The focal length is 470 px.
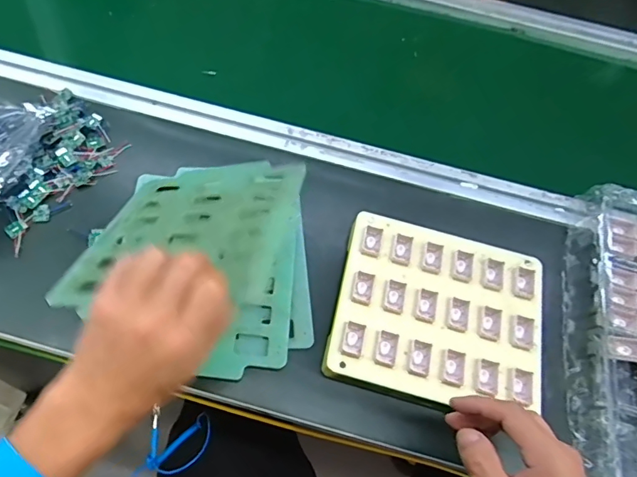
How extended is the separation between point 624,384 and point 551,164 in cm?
79.2

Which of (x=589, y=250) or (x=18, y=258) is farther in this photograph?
(x=589, y=250)

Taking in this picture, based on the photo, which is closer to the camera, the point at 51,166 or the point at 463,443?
the point at 463,443

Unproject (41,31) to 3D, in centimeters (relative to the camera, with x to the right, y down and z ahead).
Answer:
(-56.4, -42.0, 92.4)

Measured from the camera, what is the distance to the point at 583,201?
59.9cm

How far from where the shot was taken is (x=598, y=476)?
43.1 cm

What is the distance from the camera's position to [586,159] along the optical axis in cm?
113.7

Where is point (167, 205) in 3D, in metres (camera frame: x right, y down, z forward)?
(-0.149, -0.032, 0.450)

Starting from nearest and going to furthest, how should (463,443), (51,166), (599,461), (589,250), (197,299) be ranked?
(197,299) < (463,443) < (599,461) < (51,166) < (589,250)

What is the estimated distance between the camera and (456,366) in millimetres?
461

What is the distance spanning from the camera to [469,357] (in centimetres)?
46.4

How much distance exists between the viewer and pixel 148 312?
27.5cm

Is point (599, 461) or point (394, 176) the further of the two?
point (394, 176)

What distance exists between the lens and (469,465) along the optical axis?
358 mm

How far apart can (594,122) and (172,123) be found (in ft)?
2.743

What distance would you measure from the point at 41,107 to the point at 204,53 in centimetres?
45.8

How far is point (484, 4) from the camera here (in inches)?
30.48

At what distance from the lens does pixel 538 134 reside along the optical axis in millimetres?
1088

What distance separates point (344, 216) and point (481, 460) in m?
0.289

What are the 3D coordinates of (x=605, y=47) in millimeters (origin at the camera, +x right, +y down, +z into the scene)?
(426, -285, 800)

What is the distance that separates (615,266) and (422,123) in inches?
26.27

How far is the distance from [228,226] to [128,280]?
0.117m

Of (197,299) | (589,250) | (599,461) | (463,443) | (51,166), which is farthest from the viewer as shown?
(589,250)
